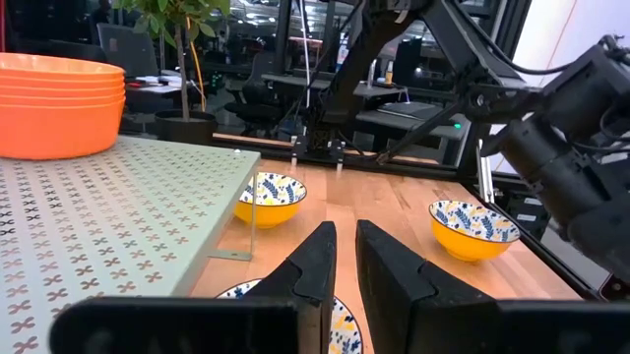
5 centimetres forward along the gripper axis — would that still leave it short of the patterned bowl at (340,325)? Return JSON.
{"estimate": true}
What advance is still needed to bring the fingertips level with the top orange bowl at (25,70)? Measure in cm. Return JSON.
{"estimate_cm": 15.0}
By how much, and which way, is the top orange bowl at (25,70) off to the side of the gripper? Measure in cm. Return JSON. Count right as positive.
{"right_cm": -22.7}
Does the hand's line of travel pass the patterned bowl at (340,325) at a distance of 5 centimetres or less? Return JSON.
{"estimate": false}
